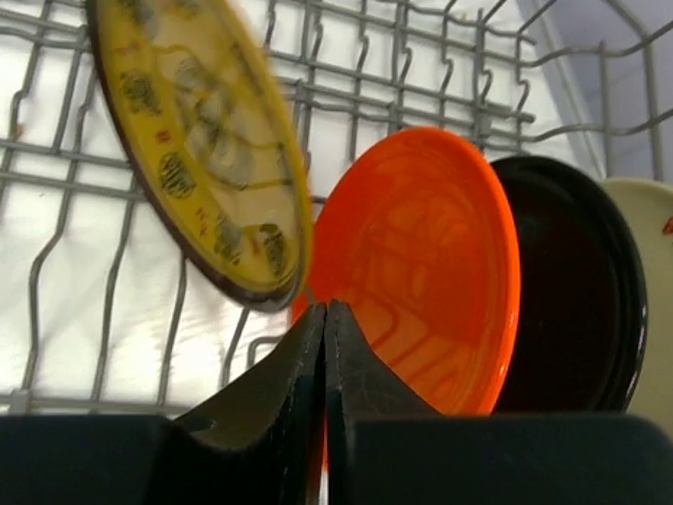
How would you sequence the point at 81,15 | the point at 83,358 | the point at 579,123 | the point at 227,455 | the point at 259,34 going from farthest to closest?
1. the point at 579,123
2. the point at 259,34
3. the point at 81,15
4. the point at 83,358
5. the point at 227,455

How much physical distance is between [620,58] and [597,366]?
29.3 cm

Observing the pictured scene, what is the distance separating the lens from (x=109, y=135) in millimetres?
290

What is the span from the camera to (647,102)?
390 mm

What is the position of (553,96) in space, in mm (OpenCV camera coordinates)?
(159, -114, 412)

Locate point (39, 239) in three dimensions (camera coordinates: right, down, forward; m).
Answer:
(-0.139, -0.006, 0.269)

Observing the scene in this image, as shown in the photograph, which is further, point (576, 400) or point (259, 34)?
point (259, 34)

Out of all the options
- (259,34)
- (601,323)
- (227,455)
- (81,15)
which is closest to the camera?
(227,455)

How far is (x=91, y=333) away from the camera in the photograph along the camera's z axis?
0.267 meters

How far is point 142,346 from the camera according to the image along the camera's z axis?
274mm

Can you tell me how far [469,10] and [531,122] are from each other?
0.090m

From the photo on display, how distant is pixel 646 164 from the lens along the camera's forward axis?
41.0 cm

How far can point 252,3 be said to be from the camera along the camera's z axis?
33.5 cm

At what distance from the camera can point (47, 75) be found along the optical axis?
0.939 feet

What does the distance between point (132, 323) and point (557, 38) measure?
0.371 meters

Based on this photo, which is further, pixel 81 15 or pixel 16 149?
pixel 81 15

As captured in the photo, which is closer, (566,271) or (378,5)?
(566,271)

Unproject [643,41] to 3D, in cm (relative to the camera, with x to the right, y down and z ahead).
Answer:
(21.3, -14.7, 38.6)

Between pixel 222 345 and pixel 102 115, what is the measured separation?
132 millimetres

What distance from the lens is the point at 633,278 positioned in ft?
0.673

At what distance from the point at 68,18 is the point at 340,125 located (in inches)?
6.10

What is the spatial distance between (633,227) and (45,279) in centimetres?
27.4

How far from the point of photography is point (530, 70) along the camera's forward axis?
40.3 centimetres
